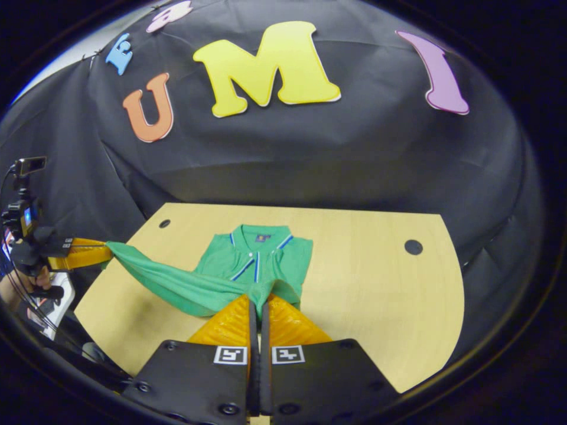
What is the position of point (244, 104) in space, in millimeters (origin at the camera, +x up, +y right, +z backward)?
(332, -94, -425)

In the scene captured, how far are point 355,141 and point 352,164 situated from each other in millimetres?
74

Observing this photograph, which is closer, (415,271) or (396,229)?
(415,271)

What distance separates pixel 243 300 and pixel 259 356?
61mm

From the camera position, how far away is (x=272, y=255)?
0.451m

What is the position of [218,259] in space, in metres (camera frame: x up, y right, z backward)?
(-0.140, -0.166, -0.459)

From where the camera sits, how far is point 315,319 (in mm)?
301

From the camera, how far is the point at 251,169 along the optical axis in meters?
0.572

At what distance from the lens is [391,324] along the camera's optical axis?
9.84 inches

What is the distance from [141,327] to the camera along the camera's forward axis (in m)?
0.278

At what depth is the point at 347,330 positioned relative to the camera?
0.266 metres

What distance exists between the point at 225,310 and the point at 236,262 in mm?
358

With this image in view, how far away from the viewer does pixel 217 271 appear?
1.388 ft

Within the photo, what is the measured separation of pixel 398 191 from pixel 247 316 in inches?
21.47

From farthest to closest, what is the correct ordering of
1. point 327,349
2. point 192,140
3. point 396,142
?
point 192,140
point 396,142
point 327,349

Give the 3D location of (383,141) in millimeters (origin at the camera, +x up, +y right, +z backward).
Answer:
(199, 256, -399)

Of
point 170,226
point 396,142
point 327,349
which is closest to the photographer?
point 327,349

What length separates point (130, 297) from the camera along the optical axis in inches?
14.06

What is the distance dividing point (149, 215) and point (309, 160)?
2.652 feet

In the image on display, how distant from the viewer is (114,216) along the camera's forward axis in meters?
0.697

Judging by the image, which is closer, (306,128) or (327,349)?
(327,349)

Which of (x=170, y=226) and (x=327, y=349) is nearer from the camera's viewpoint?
(x=327, y=349)

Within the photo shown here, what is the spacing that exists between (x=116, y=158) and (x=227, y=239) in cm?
67.9
